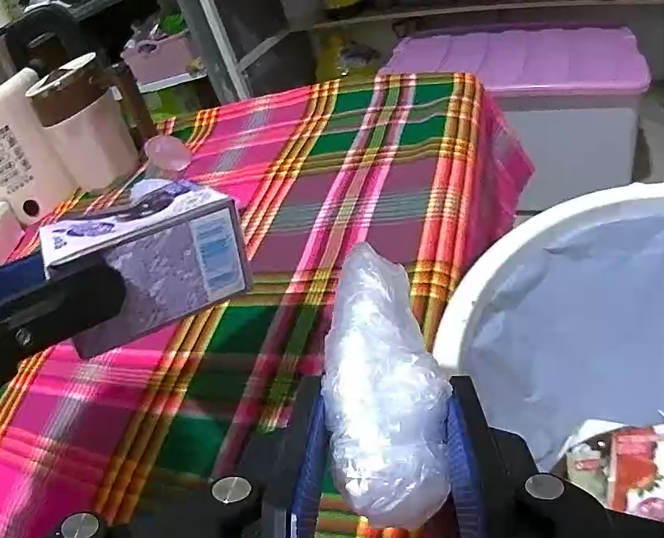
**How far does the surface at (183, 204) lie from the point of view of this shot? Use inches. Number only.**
6.8

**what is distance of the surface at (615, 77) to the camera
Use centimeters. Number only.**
73.1

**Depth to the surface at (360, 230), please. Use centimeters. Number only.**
31.4

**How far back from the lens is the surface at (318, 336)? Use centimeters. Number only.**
26.1

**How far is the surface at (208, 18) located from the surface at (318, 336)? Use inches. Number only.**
37.9

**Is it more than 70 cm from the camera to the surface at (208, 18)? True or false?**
true

